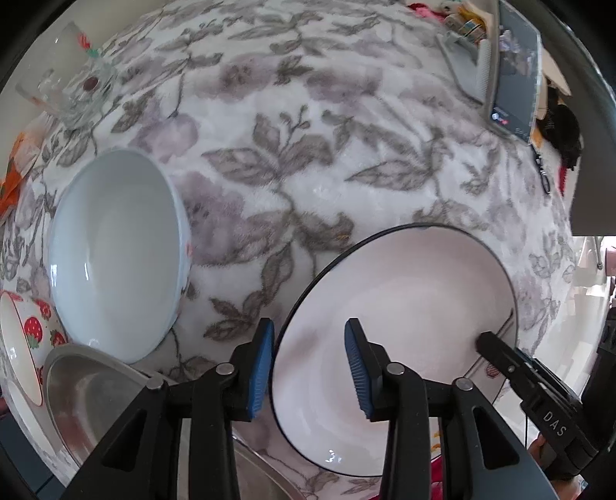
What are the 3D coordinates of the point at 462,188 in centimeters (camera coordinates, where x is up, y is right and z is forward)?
(5.8, 11.9, 14.6)

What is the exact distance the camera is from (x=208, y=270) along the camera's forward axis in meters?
0.14

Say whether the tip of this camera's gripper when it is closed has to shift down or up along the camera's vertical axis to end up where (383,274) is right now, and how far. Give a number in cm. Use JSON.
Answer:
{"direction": "up", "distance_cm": 2.9}

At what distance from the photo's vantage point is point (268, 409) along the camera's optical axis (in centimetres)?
14.0

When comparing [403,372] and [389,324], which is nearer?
[403,372]

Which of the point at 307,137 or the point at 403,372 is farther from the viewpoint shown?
the point at 307,137

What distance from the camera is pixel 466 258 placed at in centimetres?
12.8

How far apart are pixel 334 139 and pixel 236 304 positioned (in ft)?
0.40

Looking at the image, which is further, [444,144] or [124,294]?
[444,144]

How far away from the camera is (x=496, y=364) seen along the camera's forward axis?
11.6cm

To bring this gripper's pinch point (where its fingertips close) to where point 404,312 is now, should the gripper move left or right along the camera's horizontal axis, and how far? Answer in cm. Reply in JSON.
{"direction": "right", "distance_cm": 6.2}

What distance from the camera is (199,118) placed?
13.5 centimetres

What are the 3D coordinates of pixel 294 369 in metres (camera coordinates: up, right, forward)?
(-0.060, -0.007, 0.126)

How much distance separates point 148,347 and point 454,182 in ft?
0.71

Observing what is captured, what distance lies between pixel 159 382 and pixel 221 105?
0.566ft

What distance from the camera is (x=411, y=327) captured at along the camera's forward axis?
139mm

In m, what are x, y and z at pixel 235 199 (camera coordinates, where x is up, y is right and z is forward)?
(0.040, -0.044, 0.137)

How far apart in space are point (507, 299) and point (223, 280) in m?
0.20

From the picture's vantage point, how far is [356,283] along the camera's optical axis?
128 mm

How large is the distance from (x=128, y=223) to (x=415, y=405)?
0.17 metres

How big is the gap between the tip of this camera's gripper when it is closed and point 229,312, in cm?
4.9

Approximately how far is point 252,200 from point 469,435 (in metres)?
0.15

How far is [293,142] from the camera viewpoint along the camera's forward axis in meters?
0.14

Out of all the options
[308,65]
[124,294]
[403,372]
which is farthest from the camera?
[308,65]

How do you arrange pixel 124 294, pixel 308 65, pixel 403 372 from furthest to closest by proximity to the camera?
pixel 308 65 > pixel 124 294 > pixel 403 372

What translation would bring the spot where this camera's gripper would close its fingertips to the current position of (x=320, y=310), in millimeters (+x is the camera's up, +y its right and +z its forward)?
(10, 7, -5)

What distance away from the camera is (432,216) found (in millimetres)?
143
